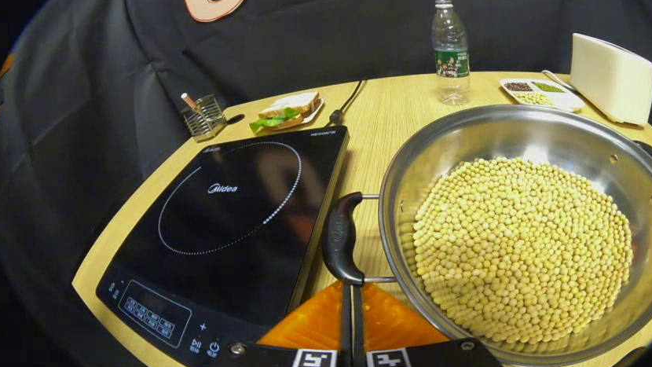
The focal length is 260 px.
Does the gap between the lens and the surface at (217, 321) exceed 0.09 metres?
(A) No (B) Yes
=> B
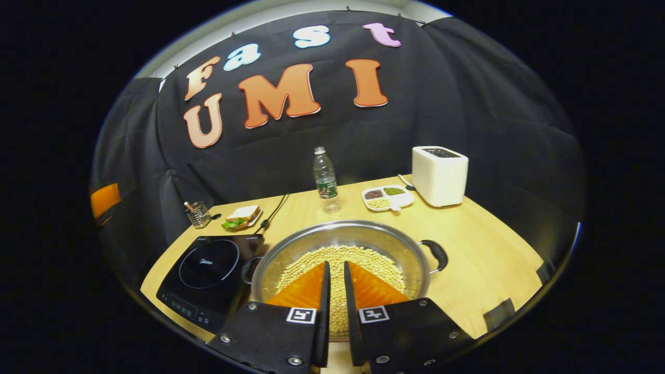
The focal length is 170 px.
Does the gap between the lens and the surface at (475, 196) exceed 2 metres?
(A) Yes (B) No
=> B
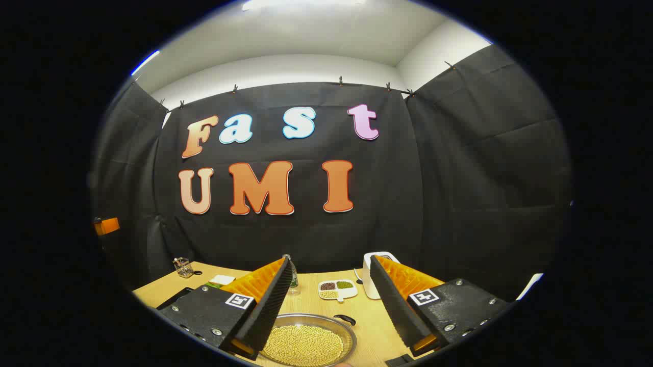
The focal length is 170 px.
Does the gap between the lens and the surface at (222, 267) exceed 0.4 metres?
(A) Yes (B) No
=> A
